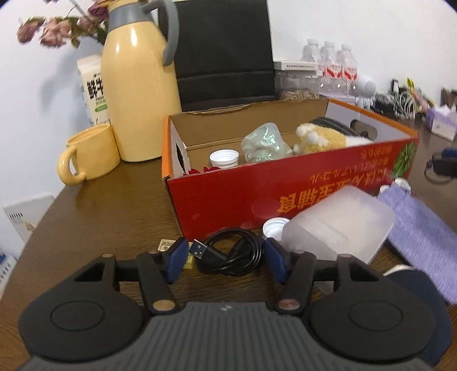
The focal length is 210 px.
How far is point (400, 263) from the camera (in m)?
0.135
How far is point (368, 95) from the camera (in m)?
0.546
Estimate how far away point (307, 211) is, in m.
0.152
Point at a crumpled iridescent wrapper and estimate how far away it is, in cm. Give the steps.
Position in the image: (264, 143)
Opposite edges: (242, 149), (282, 138)
Size in pixels = √((282 - 242)² + (149 - 138)²) = 41 px
Real size ≈ 5.3 cm
Distance from the camera = focal length · real size / size in pixels = 210 · 5.3 / 41 = 27.1 cm
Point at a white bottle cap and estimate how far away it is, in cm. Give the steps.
Position in the image: (224, 158)
Opposite edges: (209, 159), (238, 159)
Size in pixels = 238 - 209 = 29 px
Real size ≈ 4.1 cm
Distance from the camera = focal length · real size / size in pixels = 210 · 4.1 / 29 = 29.7 cm
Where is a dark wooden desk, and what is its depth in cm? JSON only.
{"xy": [114, 217], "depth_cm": 23.4}
